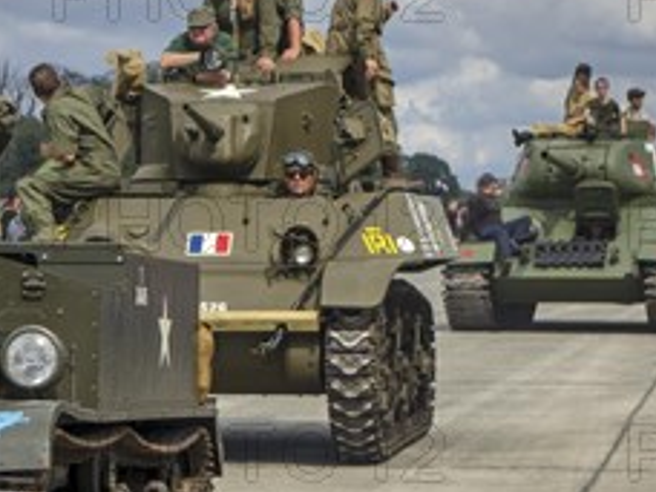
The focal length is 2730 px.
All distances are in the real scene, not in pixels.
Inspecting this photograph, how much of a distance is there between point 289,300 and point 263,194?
140cm

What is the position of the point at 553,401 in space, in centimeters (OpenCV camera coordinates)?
(185, 128, 2240)

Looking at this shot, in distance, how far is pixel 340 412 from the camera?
16.9m

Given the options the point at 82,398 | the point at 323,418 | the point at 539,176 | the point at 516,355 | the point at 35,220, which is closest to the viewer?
the point at 82,398

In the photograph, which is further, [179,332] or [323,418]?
[323,418]

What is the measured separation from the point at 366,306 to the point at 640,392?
7011 mm

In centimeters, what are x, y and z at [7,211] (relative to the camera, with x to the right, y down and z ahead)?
(-317, -34, 2700)

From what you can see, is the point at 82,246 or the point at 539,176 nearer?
the point at 82,246

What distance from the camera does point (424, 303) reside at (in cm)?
1970

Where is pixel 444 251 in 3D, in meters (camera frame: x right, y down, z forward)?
(0.80, 0.04, 18.72)

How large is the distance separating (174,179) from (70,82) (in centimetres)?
416

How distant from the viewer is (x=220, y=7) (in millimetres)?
20009

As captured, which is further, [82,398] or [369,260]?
[369,260]

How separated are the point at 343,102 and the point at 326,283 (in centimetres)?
264

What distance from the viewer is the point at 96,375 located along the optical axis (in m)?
9.76

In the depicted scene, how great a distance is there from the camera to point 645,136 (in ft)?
116

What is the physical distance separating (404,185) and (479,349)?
11.5 metres

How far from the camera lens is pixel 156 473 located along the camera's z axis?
10.9 meters

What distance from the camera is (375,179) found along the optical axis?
1933cm

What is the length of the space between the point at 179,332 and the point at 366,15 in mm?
9142

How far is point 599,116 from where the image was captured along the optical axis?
35189 mm

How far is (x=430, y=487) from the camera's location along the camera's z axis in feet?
51.9

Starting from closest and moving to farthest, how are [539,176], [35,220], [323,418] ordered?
[35,220], [323,418], [539,176]
